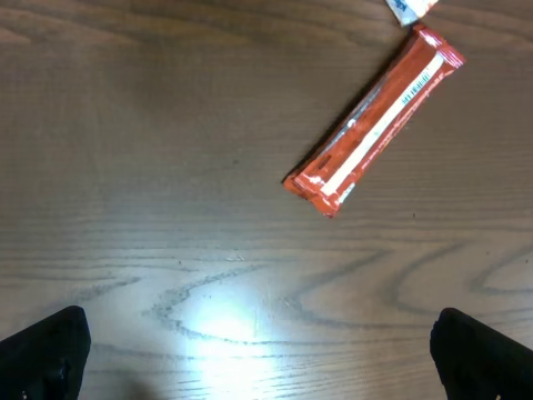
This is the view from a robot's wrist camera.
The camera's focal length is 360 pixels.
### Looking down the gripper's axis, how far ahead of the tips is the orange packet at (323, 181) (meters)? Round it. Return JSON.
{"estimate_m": 0.20}

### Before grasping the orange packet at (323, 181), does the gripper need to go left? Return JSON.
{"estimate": false}

